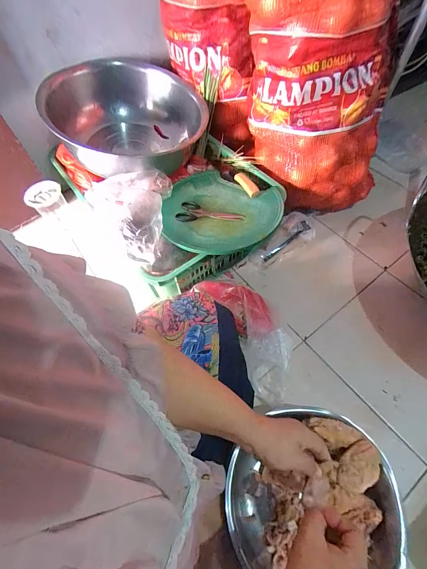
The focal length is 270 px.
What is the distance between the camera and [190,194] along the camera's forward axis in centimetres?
68.0

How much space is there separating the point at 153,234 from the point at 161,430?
0.367 metres

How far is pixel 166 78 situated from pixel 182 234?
18.16 inches

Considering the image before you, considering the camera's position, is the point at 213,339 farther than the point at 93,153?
No

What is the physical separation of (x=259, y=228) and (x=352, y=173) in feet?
0.936

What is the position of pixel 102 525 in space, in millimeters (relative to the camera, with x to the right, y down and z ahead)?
(-85, 185, 206)

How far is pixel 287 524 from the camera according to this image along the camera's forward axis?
442mm

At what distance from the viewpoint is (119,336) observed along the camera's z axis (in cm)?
29.8

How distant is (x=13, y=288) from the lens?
0.201 meters

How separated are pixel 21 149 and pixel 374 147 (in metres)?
0.877

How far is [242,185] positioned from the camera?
65.9 cm

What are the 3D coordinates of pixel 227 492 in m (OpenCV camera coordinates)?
(0.022, 0.324, 0.418)

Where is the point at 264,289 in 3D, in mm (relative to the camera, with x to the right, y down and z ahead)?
(129, 13, 678)

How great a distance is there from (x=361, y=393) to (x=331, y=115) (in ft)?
1.932

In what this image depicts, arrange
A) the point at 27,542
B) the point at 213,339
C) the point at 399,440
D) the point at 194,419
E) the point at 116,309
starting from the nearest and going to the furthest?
the point at 27,542, the point at 116,309, the point at 194,419, the point at 213,339, the point at 399,440

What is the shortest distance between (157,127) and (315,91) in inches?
17.43

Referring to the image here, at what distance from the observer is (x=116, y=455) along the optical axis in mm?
241

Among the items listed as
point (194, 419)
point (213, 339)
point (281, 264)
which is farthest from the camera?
point (281, 264)

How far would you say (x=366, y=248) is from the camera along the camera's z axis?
714 mm

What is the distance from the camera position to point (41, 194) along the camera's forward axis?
2.198 ft

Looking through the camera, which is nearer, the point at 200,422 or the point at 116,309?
the point at 116,309

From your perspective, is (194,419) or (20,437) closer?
(20,437)

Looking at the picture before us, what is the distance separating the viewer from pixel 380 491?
0.427 meters
